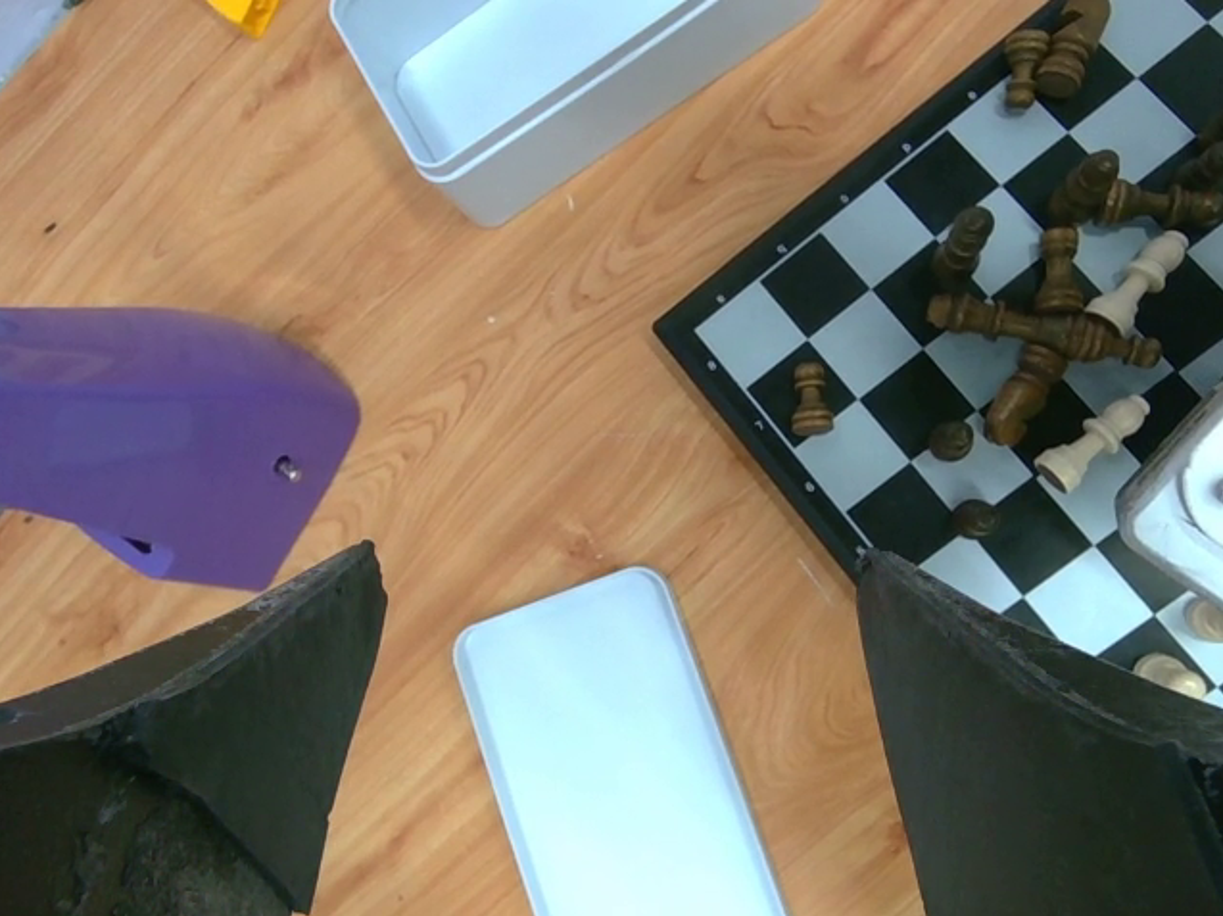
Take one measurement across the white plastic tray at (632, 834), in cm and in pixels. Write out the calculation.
Physical span ~ 10.2 cm
Opposite edges: (502, 815), (723, 737)
Span in pixels = sqrt((723 - 502)**2 + (815 - 737)**2) = 234 px
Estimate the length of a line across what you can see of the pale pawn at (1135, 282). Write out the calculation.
Physical span ~ 4.1 cm
Opposite edges: (1108, 321), (1173, 231)
Span in pixels = sqrt((1173 - 1108)**2 + (321 - 231)**2) = 111 px
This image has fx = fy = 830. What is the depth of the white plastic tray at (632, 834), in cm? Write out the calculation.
Distance = focal length * physical span / span in pixels = 830 * 10.2 / 234 = 36.2 cm
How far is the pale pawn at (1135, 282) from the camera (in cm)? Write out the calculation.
Distance = focal length * physical span / span in pixels = 830 * 4.1 / 111 = 30.7 cm
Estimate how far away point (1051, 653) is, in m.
0.098
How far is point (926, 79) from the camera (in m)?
0.349
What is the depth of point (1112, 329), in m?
0.297
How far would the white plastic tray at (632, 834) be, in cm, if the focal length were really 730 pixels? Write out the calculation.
Distance = focal length * physical span / span in pixels = 730 * 10.2 / 234 = 31.8 cm
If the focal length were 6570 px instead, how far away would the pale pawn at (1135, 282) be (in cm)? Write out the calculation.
Distance = focal length * physical span / span in pixels = 6570 * 4.1 / 111 = 242.7 cm
